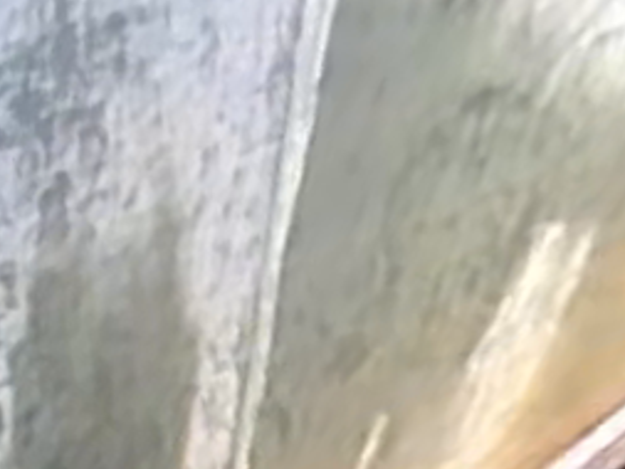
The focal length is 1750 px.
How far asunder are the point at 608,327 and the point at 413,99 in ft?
1.897

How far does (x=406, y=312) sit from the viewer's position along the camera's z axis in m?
1.258

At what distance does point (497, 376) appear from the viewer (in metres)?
1.449

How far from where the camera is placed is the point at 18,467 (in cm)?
100.3

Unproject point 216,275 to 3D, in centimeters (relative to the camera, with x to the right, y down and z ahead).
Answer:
(-5.7, 2.4, 102.9)

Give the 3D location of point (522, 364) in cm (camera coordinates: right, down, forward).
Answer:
(17.4, 10.8, 146.7)

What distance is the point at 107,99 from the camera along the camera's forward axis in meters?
0.859

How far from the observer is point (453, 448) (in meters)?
1.484

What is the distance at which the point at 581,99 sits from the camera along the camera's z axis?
1.259 meters

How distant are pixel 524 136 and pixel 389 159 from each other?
157 millimetres

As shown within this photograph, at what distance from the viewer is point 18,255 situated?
0.877m

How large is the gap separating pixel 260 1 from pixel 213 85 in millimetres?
50

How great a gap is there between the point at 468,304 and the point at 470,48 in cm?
28.6

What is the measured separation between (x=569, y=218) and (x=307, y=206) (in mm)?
351

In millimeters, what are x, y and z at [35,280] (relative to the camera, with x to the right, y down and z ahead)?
(-144, 24, 905)

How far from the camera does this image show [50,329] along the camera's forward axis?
3.103 ft

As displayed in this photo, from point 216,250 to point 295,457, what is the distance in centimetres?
30.9

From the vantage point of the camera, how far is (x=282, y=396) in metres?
1.201
